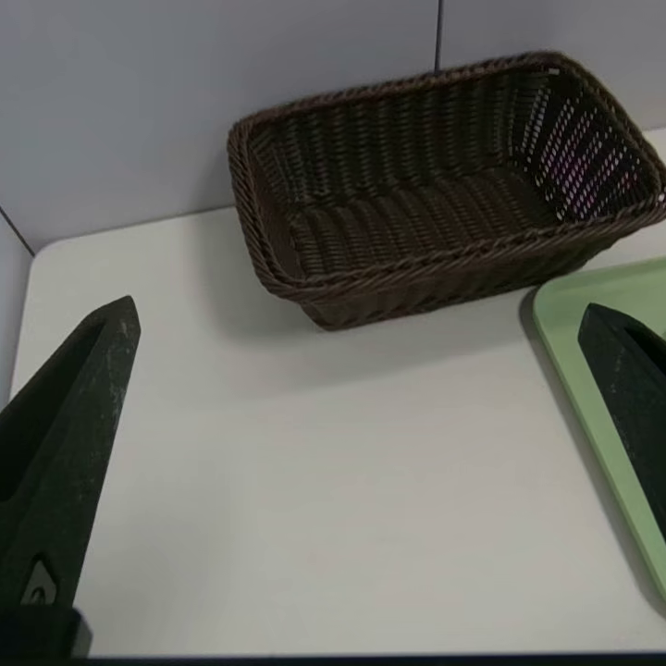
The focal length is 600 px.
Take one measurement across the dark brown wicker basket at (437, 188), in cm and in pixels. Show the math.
Actual size ≈ 30.0 cm
Opposite edges: (244, 229), (651, 147)
Apparent size = √((651 − 244)² + (229 − 147)²) = 415 px
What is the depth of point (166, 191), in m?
0.565
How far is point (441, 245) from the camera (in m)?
0.516
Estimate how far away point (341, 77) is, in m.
0.498
